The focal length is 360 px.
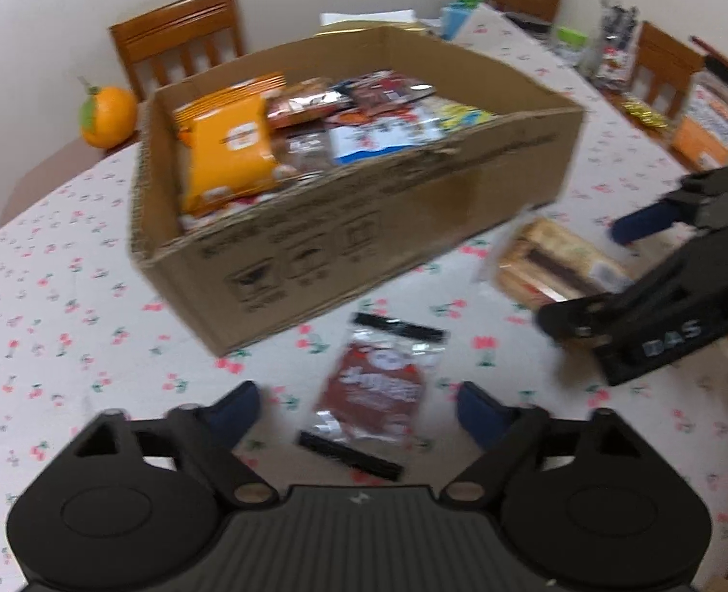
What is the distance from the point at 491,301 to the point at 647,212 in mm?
128

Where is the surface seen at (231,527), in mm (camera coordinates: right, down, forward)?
(-22, 38, 48)

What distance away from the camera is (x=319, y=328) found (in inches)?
7.20

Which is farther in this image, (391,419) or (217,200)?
(217,200)

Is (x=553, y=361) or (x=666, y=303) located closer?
(x=666, y=303)

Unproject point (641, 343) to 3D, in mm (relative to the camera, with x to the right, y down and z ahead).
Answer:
(91, 15, 92)

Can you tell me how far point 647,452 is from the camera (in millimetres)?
63

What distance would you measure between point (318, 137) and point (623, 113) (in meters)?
0.426

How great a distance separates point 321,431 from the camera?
0.494 ft

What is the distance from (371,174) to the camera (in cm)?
13.4

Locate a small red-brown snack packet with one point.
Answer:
(376, 393)

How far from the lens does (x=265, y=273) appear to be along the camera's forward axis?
14.5 cm

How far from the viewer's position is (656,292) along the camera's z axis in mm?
98

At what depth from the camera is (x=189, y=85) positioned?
0.260 meters

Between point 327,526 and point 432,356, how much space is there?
12.6cm

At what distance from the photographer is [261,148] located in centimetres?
18.2

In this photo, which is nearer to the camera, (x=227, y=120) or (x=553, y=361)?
(x=553, y=361)

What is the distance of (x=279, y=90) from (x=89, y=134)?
29.8 centimetres
